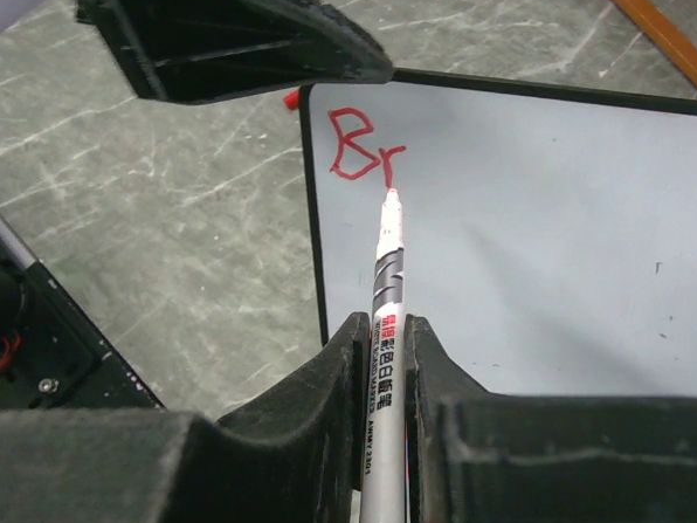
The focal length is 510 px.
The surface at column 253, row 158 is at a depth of 46.5 cm.
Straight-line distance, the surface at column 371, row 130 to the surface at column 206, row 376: 24.9 cm.
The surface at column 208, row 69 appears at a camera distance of 17.8 cm.
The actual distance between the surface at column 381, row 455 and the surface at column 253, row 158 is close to 38.5 cm.
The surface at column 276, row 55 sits 17.5 cm from the camera.
